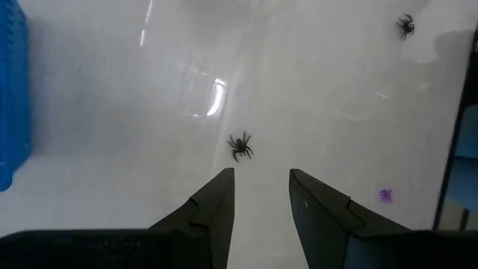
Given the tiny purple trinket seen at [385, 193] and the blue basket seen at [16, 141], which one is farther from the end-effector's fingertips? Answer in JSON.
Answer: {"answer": "tiny purple trinket"}
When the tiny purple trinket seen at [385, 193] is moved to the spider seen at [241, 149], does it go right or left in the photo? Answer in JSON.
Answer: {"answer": "left"}
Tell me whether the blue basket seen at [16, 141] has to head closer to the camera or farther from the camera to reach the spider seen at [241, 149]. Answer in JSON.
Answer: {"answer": "farther"}
